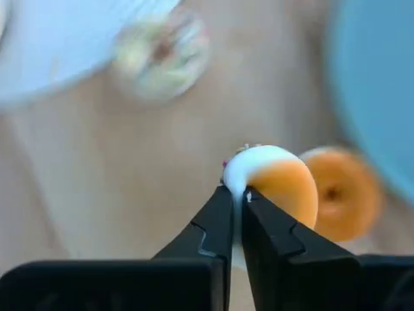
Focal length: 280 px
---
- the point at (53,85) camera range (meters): 0.17
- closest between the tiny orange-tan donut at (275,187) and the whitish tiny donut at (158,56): tiny orange-tan donut
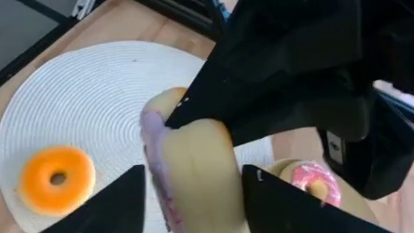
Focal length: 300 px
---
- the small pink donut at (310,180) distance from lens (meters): 0.41
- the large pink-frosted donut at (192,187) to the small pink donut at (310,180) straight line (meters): 0.34
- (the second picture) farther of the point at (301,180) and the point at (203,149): point at (301,180)
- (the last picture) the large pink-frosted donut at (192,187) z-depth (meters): 0.10
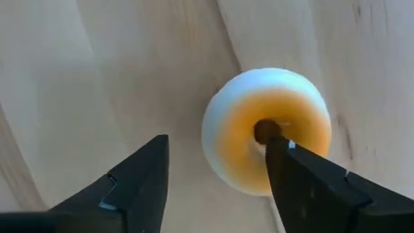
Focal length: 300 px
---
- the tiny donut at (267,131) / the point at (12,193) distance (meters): 0.11
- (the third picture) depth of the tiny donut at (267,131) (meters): 0.11
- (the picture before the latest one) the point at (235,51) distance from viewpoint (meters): 0.13
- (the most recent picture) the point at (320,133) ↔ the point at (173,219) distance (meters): 0.07
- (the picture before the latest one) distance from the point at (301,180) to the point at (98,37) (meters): 0.38
